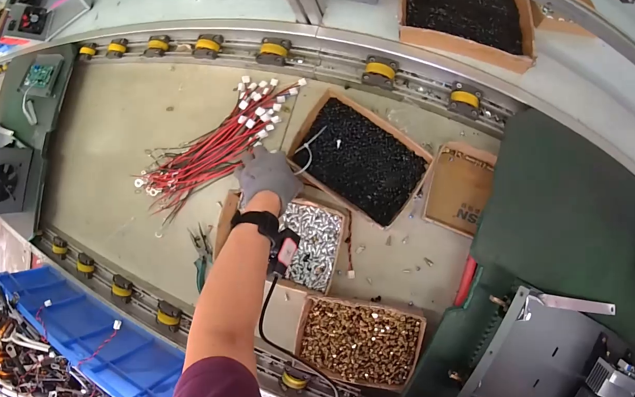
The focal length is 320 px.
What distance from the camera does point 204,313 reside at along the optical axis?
0.972 feet

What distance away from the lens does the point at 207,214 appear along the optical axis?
609 mm

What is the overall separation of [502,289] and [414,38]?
0.392 m

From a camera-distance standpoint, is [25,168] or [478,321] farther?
[25,168]

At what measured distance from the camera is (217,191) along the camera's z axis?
61.1 cm

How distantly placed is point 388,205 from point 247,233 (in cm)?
25.1

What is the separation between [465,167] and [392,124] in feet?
0.474

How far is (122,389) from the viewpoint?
36.1 centimetres

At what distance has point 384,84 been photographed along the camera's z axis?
1.630 feet

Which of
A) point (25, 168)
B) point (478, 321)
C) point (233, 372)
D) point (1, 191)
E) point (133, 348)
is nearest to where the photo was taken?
point (233, 372)

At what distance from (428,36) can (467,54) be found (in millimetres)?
66

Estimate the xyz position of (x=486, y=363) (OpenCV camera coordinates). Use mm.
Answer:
(245, 215, 356)

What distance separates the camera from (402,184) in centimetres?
51.9

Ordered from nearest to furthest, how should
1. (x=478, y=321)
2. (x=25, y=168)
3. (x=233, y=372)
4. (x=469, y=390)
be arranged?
(x=233, y=372), (x=469, y=390), (x=478, y=321), (x=25, y=168)

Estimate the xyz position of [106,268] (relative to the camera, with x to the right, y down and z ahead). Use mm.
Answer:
(-530, 162, 662)

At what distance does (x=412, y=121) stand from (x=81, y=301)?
2.649ft

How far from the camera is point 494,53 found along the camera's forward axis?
397mm

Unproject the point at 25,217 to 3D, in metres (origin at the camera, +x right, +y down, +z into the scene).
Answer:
(-0.874, 0.016, 0.664)

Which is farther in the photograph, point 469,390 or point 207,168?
point 207,168

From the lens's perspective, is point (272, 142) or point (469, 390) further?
point (272, 142)

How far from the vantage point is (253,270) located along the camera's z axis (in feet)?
1.188

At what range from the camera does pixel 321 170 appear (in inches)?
21.48

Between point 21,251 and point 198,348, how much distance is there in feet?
2.971
